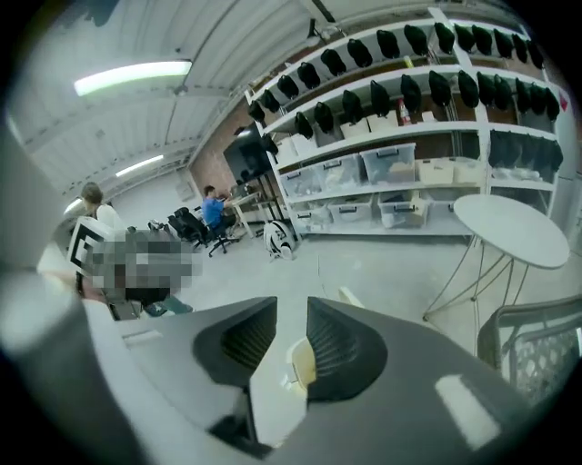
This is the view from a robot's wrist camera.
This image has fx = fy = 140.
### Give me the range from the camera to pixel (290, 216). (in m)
1.772 m or so.

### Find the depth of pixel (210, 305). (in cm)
The camera is 130.1 cm from pixel (210, 305).

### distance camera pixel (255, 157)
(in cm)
I'd say 186.2 cm.

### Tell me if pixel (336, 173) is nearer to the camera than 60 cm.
No

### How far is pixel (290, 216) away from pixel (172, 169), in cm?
roughly 509.1 cm

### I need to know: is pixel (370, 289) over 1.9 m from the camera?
No

